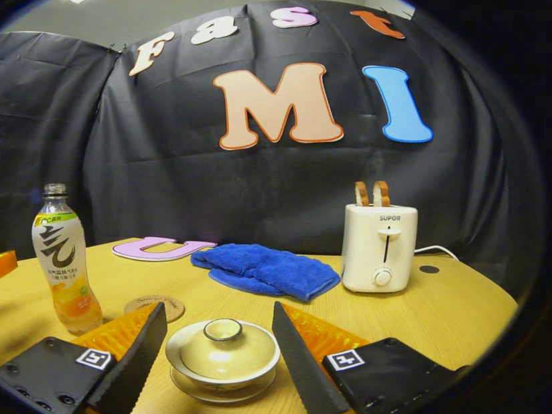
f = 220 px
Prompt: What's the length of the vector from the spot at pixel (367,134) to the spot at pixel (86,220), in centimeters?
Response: Straight line: 128.1 cm.

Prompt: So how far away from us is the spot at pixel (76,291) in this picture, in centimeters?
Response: Around 14.1 cm.

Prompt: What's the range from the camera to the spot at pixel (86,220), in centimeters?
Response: About 76.5 cm from the camera.

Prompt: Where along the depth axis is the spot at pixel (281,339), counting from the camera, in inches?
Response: 4.6 in from the camera.

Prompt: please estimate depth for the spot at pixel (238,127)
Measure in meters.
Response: 0.650 m, roughly.

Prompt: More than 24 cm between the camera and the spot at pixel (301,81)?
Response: Yep

